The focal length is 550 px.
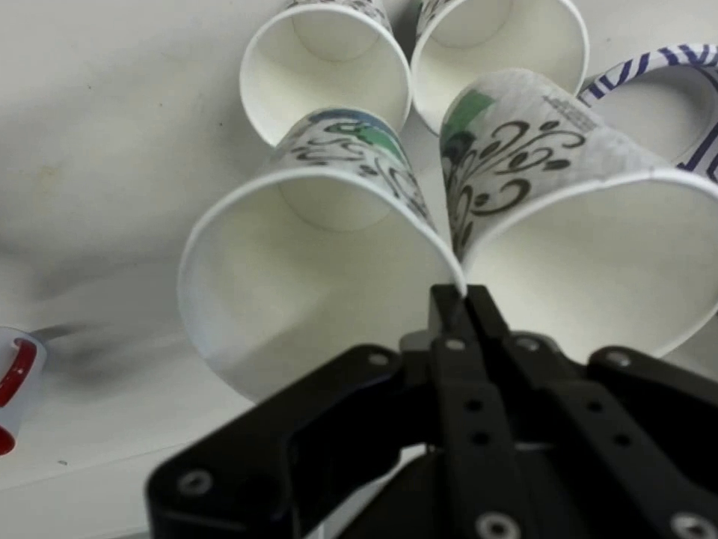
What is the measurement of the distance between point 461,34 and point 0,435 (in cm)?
54.9

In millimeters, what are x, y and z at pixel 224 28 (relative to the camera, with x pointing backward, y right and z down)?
(-369, -91, -162)

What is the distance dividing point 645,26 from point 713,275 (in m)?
0.275

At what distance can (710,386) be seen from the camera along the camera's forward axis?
11.0cm

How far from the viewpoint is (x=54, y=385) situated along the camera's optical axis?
2.171 ft

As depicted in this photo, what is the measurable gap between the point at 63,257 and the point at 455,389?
0.505m

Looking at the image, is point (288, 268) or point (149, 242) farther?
point (149, 242)

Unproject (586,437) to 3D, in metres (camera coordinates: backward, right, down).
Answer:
(-0.088, 0.037, 0.027)

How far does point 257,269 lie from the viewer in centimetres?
21.4

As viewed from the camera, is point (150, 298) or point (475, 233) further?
point (150, 298)

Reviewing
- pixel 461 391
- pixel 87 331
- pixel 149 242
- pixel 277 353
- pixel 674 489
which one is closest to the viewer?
pixel 674 489

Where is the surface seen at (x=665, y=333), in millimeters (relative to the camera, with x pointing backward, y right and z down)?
(-184, 103, 21)

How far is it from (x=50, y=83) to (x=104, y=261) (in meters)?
0.178

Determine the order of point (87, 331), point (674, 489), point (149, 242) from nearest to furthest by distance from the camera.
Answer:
1. point (674, 489)
2. point (149, 242)
3. point (87, 331)

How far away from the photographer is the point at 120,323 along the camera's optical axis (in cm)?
58.2

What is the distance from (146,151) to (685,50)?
38.9cm

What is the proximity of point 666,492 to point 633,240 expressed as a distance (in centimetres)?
13.5

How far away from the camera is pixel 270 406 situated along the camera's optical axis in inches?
4.07

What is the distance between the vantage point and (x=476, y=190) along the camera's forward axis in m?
0.186

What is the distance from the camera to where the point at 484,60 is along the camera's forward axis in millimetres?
359

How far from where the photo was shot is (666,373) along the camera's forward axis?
11.4 cm

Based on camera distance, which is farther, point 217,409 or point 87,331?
point 217,409

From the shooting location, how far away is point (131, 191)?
46.1cm
